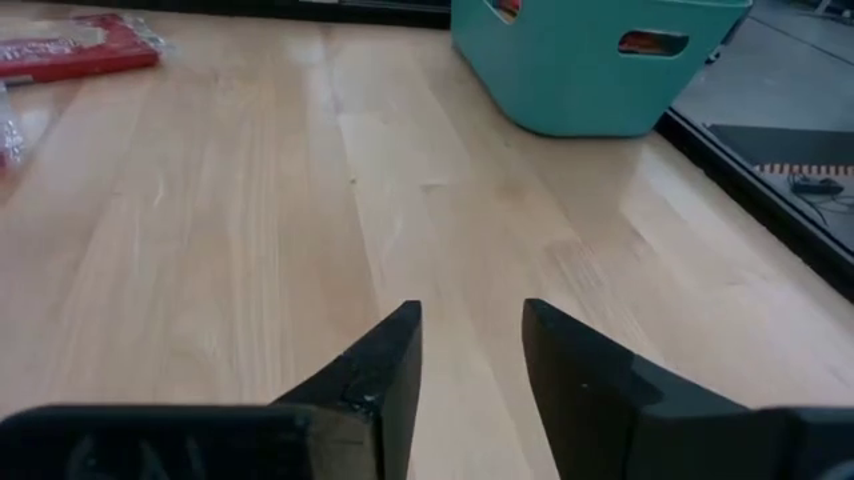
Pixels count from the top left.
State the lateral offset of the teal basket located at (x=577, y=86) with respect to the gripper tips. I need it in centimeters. Relative to the jaws, the side-to-side position of the teal basket located at (x=577, y=86) is 10.1 centimeters to the right.
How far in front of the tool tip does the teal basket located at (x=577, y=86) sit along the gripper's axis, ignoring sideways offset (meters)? Measured along the approach axis, the fingertips are short of the teal basket located at (x=577, y=86) by 0.252 meters.
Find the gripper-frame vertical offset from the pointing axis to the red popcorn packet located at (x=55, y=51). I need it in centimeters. For the arm to point straight at the red popcorn packet located at (x=55, y=51), its up/down shift in the gripper frame is 7.8 centimeters up.
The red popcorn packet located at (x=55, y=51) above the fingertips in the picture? Yes.
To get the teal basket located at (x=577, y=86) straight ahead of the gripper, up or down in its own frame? To aim directly at the teal basket located at (x=577, y=86), the end effector must shift, in its own frame, up.
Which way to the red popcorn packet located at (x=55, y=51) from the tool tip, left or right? The side of the gripper that the red popcorn packet located at (x=55, y=51) is on is the left.
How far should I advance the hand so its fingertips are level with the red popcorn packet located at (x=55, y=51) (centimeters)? In the gripper's forward direction, the gap from the tips to the red popcorn packet located at (x=55, y=51) measures 25.9 centimeters.
